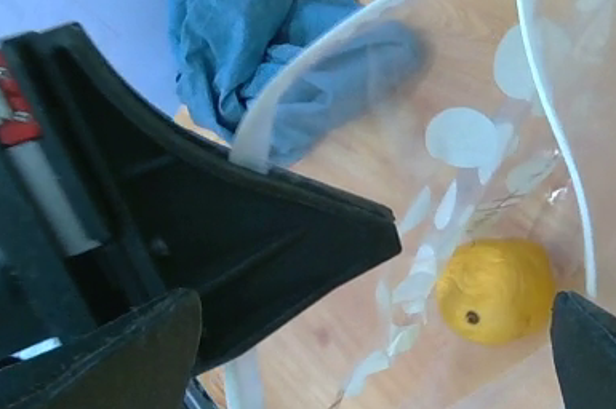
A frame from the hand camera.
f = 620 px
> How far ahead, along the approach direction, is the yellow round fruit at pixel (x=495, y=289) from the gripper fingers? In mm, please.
122 millimeters.
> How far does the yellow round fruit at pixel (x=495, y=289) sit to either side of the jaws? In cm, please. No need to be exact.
6 centimeters right.
